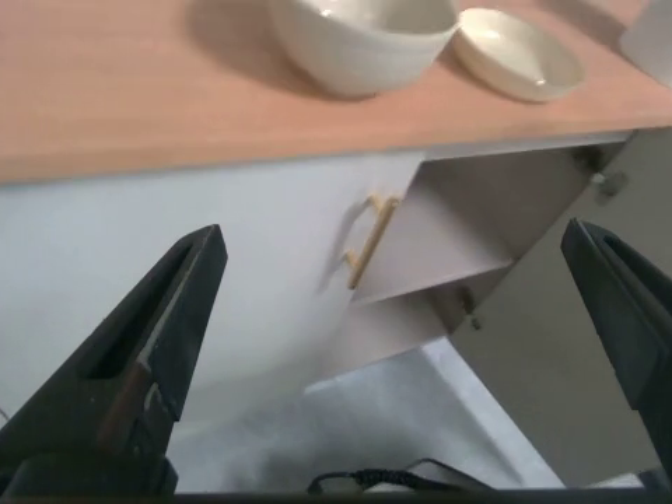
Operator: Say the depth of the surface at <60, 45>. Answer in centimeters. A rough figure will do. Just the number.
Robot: 30
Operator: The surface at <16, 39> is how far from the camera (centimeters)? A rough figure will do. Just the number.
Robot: 29
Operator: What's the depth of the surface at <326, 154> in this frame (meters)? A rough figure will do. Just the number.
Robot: 0.35
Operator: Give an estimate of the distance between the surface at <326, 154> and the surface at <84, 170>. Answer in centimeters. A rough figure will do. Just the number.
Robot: 16
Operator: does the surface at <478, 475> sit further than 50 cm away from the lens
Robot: yep
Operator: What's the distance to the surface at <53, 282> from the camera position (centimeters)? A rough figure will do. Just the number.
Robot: 35
